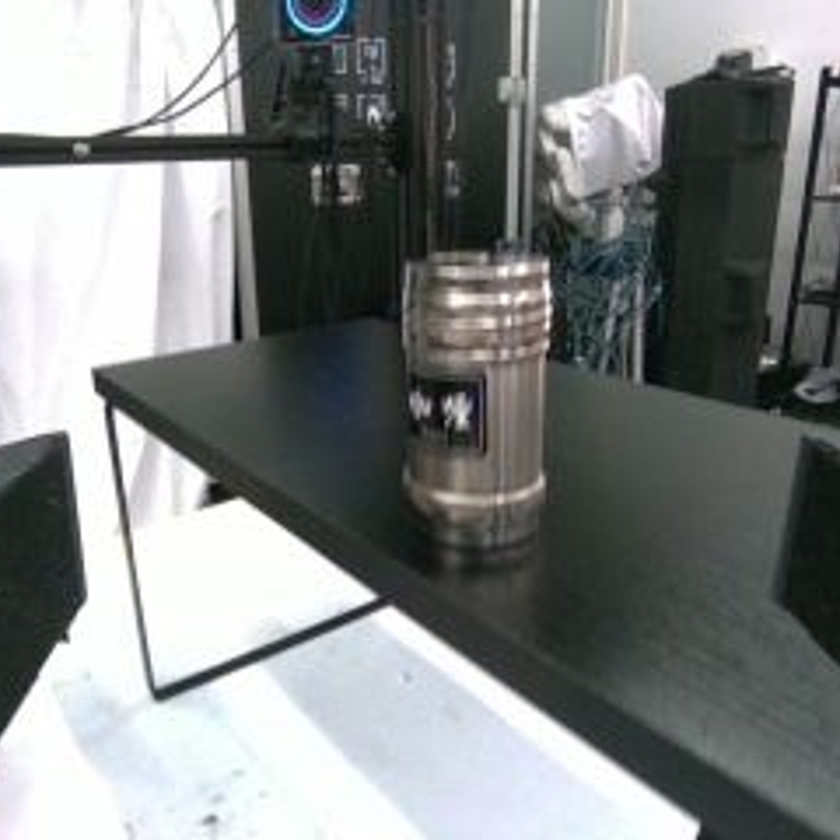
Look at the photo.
the cylinder measured length (centimetres): 8.2
the cylinder width across (centimetres): 3.7
depth at the cylinder (centimetres): 19.6
